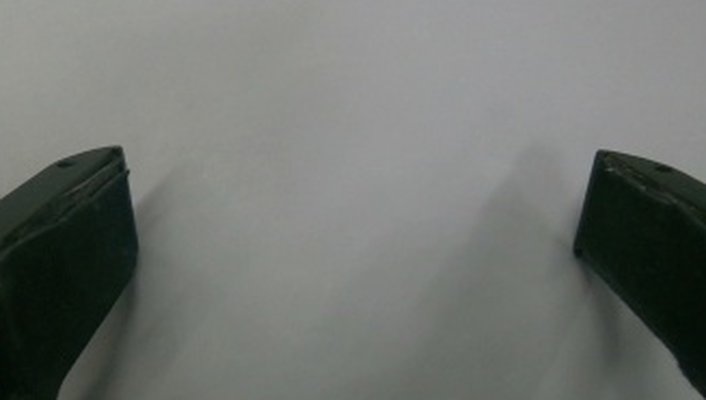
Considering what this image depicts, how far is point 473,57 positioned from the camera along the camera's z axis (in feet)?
0.406

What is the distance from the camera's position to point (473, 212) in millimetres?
108

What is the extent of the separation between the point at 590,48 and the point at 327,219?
0.286ft

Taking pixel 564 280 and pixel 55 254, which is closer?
pixel 55 254

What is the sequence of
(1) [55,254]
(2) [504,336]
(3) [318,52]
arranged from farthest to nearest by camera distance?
1. (3) [318,52]
2. (2) [504,336]
3. (1) [55,254]

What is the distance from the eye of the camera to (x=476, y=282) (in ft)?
0.335

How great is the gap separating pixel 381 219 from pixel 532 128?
46mm

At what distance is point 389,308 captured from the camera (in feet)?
0.322

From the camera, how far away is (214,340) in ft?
0.296

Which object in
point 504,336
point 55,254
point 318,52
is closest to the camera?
point 55,254

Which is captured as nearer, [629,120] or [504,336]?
[504,336]

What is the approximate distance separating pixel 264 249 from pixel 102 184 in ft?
0.115

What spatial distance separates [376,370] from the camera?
0.306 feet

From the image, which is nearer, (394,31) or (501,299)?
(501,299)

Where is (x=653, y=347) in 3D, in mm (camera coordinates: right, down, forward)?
(62, 30, 101)

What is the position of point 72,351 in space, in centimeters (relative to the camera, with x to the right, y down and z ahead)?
(-4.2, 2.3, 6.9)

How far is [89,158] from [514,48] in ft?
0.349

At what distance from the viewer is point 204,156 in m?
0.106

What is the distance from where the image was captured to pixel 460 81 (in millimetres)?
121

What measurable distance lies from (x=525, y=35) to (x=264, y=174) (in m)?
0.081

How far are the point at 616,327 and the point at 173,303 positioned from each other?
92mm

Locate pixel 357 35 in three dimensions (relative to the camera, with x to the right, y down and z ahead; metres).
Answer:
(0.001, -0.044, 0.123)

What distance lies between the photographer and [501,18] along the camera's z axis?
130 mm
